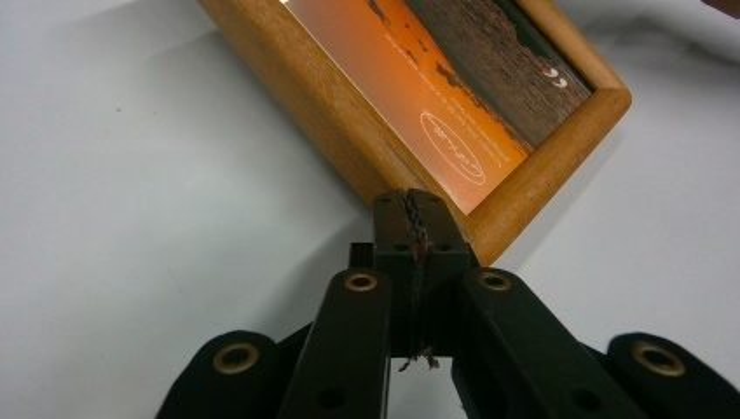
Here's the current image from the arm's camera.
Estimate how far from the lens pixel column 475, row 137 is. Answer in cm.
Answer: 12.7 cm
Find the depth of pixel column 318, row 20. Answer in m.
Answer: 0.121 m
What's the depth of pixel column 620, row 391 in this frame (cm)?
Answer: 4.8 cm
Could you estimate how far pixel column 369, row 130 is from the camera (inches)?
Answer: 4.3 in
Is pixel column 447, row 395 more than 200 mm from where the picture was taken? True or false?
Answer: False
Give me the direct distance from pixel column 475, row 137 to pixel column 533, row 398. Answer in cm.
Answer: 9.3 cm
